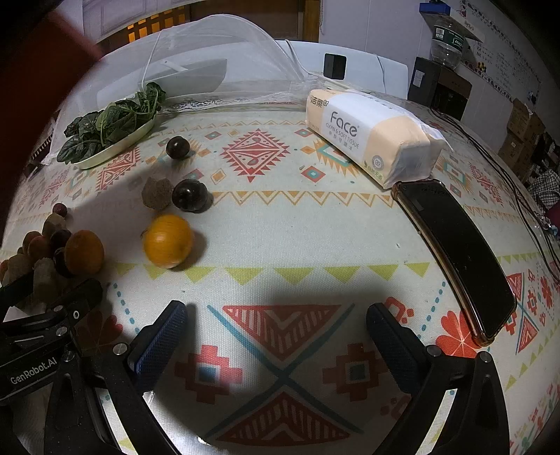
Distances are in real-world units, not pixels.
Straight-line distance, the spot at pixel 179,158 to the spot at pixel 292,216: 5.7 inches.
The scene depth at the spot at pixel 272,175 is 7.3 inches.
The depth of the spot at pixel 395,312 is 4.4 inches.
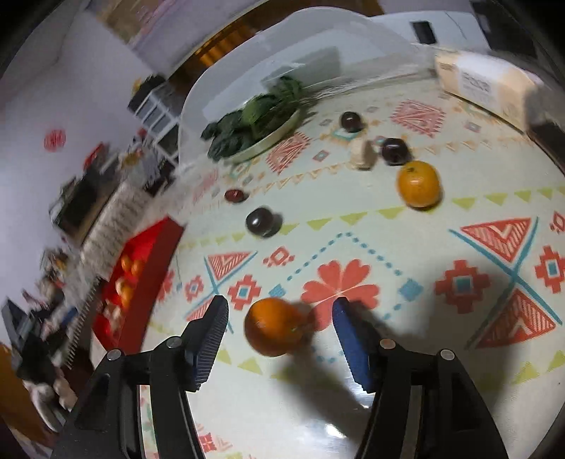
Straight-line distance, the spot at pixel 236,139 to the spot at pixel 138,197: 27.8 inches.
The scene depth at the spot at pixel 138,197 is 30.5 inches.
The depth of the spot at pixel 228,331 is 6.6 inches.
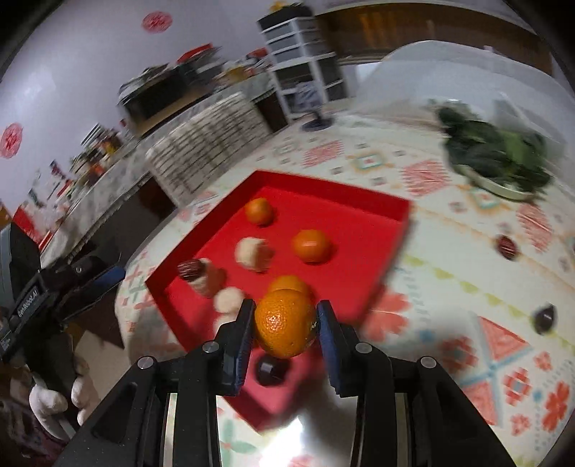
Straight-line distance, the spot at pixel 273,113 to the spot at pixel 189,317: 61.8 inches.
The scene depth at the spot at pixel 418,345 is 5.5 inches.
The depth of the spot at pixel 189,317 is 9.0 inches.
